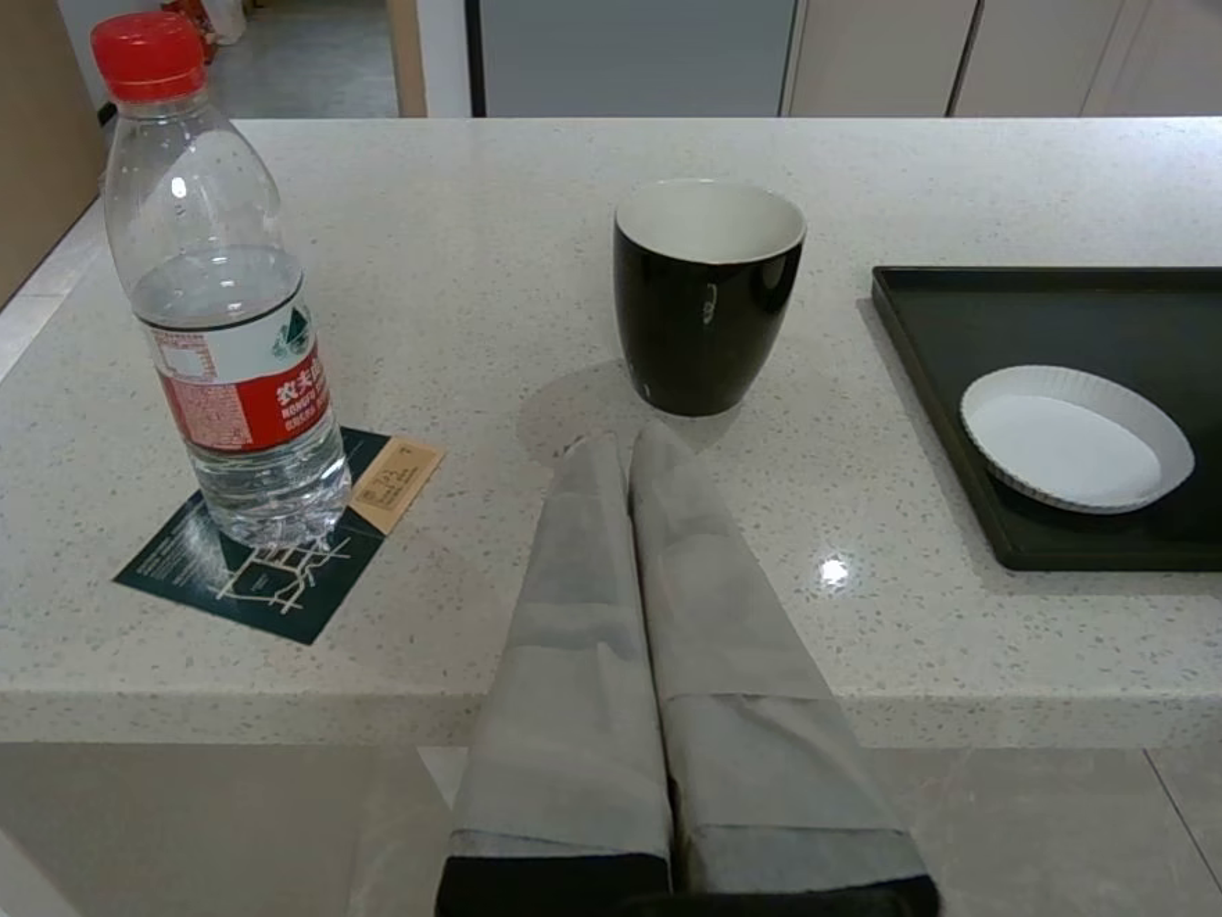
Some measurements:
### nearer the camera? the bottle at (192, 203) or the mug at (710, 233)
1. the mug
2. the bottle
2.

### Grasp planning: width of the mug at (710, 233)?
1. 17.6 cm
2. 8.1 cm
2.

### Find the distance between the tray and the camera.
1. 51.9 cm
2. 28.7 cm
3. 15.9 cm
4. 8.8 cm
1.

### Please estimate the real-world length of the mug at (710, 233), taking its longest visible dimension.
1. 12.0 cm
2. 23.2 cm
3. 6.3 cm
1.

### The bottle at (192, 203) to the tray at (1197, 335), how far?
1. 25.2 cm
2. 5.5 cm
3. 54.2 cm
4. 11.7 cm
3.

